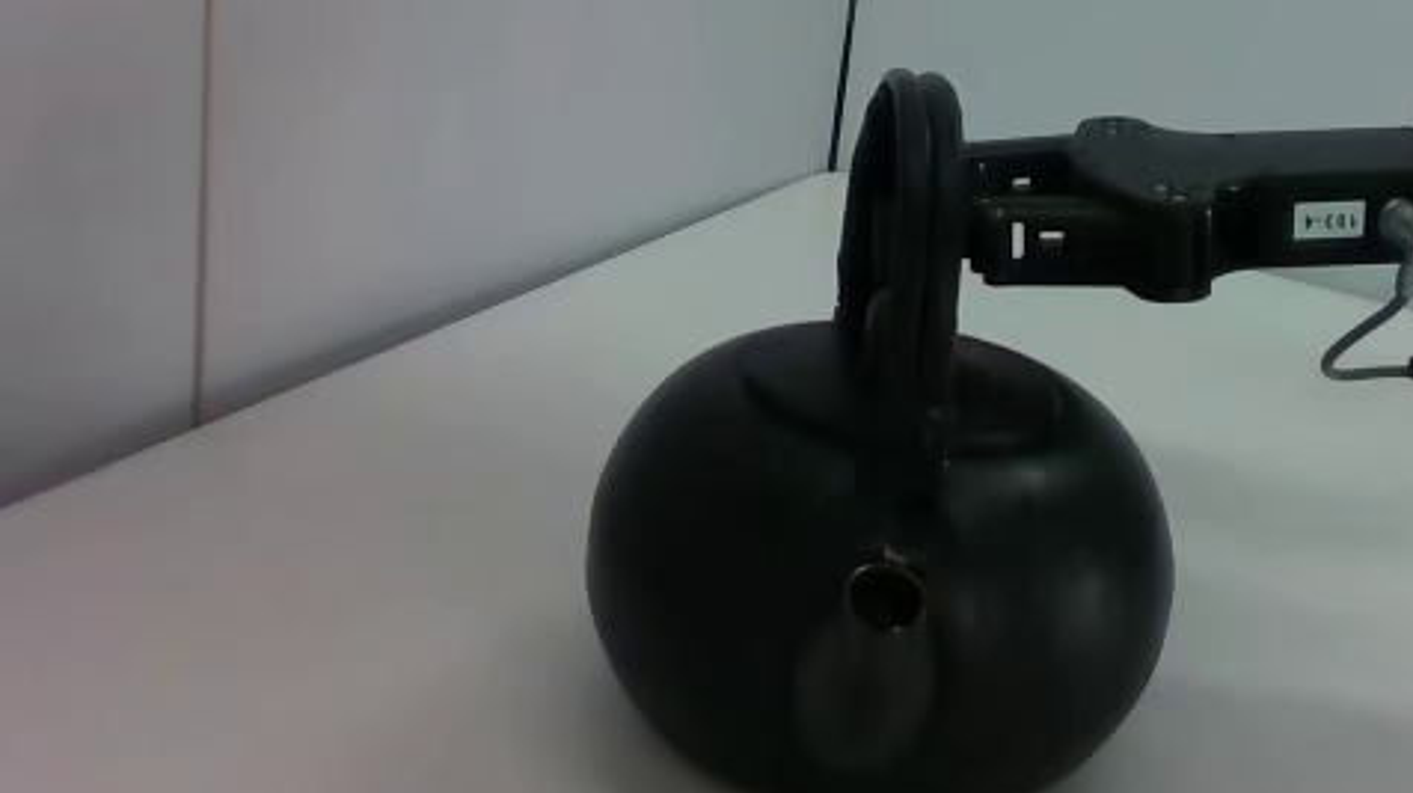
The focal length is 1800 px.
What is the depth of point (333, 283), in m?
0.599
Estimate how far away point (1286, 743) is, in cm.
45.5
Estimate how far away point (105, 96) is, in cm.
49.2
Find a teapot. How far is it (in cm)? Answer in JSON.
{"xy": [877, 607], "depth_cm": 36.1}
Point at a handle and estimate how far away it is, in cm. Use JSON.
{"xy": [906, 239], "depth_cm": 36.8}
